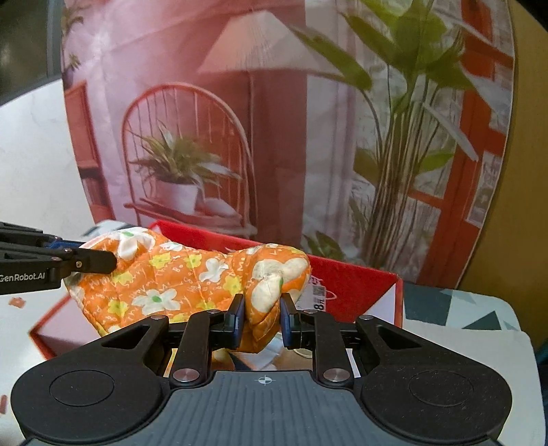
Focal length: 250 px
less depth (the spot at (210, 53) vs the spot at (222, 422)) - The spot at (222, 422)
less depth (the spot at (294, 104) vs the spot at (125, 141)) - The spot at (294, 104)
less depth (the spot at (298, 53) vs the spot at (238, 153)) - The spot at (298, 53)
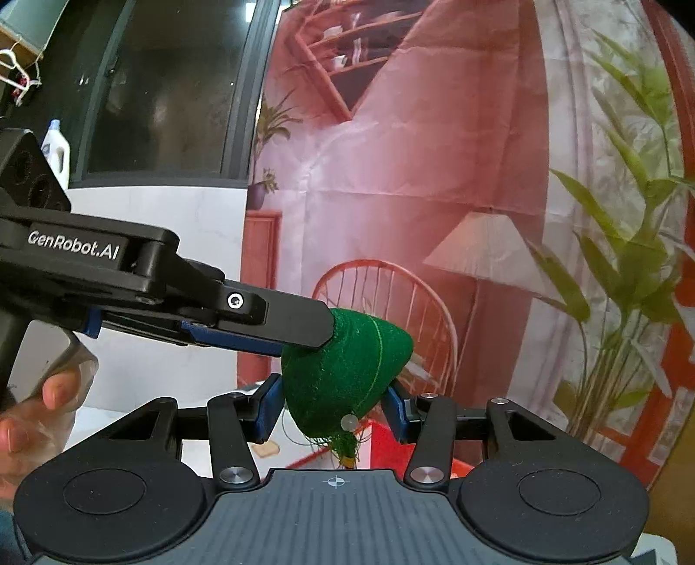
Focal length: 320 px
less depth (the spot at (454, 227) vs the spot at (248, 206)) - The spot at (454, 227)
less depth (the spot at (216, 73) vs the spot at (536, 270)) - The spot at (536, 270)
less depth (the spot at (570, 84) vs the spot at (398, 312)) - The spot at (570, 84)
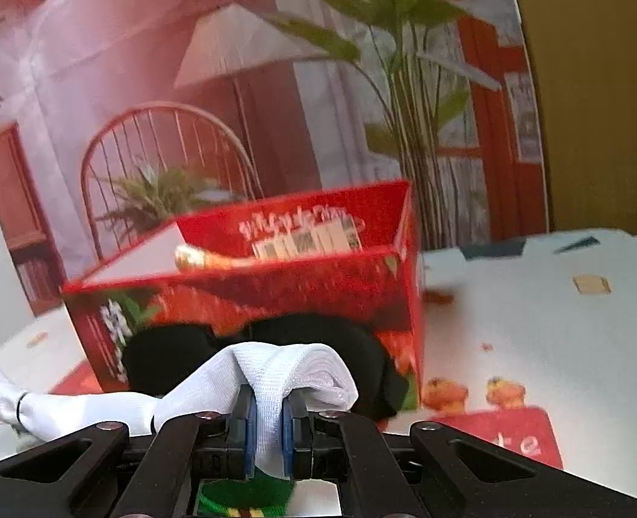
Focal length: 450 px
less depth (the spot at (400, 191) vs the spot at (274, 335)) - The spot at (274, 335)
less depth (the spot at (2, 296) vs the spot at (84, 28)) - The spot at (84, 28)
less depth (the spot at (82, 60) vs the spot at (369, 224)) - The spot at (369, 224)
